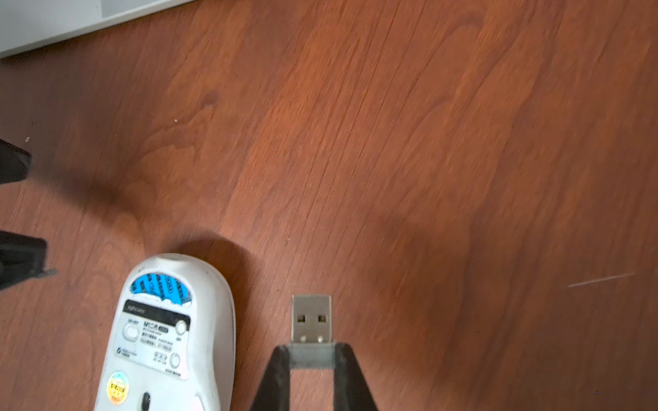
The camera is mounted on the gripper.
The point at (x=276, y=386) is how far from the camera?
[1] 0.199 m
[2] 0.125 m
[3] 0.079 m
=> 3
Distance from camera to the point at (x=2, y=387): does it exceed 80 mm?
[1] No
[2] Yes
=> 2
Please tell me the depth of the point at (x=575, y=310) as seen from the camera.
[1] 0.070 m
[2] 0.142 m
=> 2
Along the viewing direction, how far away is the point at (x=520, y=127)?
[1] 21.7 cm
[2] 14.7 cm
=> 2
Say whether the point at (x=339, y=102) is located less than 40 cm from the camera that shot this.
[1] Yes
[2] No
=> 1
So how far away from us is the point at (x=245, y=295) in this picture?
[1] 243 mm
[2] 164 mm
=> 2
